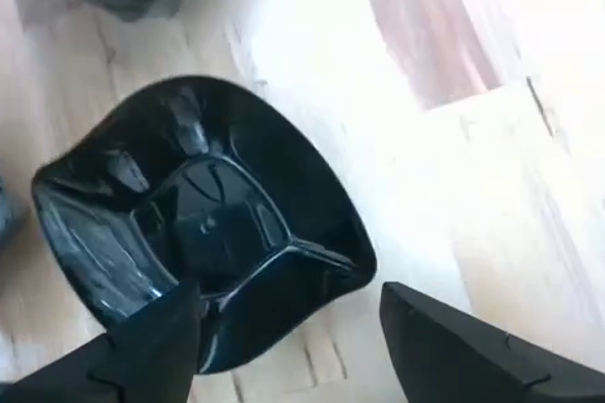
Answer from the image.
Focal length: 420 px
1. How far apart are the jaw tips and the glossy black plate at column 206, row 224? A rough figure will do. Spell it out.
Three centimetres.
